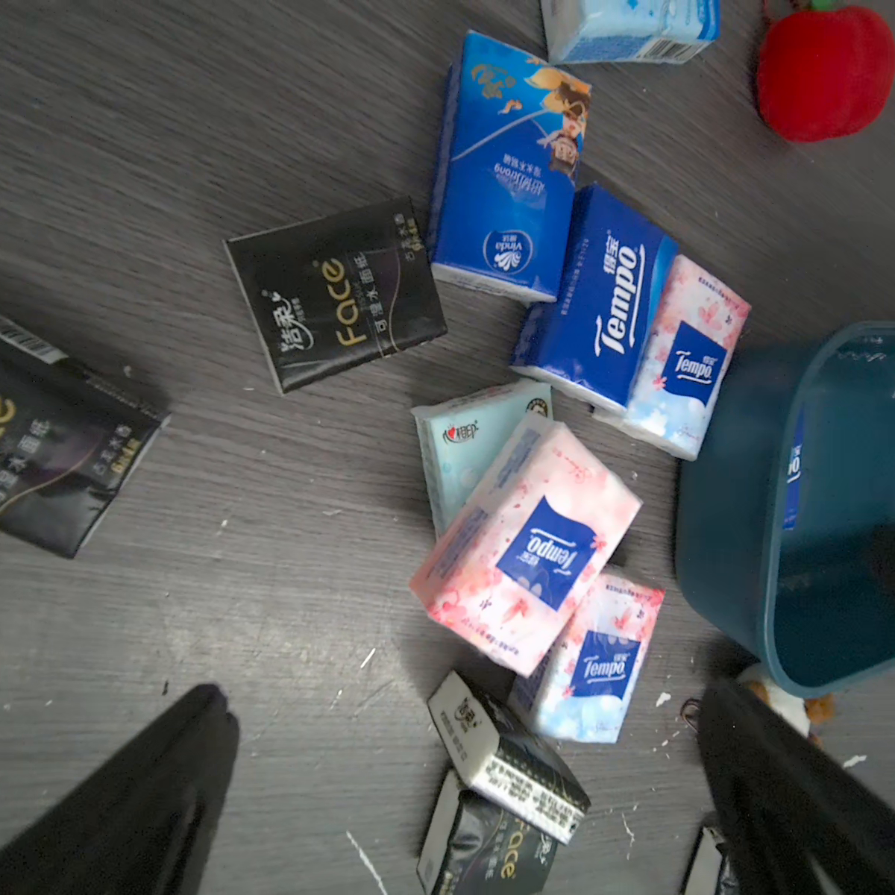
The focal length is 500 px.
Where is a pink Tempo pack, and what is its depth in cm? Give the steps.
Position in the image: (500, 582)
Edge pixels: (464, 637), (591, 454)
Size in pixels = √((591 - 464)² + (637 - 454)²) = 223 px
Real size ≈ 7.0 cm
Distance from the camera = focal length × real size / size in pixels = 500 × 7.0 / 223 = 15.7 cm
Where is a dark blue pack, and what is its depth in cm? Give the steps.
Position in the image: (585, 333)
Edge pixels: (563, 391), (638, 213)
Size in pixels = √((638 - 563)² + (391 - 213)²) = 193 px
Real size ≈ 7.4 cm
Distance from the camera = focal length × real size / size in pixels = 500 × 7.4 / 193 = 19.2 cm
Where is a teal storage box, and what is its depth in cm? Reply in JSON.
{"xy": [888, 424], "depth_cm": 33.2}
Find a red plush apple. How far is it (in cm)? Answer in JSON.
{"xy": [828, 51], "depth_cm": 23.0}
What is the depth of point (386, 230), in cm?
16.8
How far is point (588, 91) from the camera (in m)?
0.185
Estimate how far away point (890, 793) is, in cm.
42.0
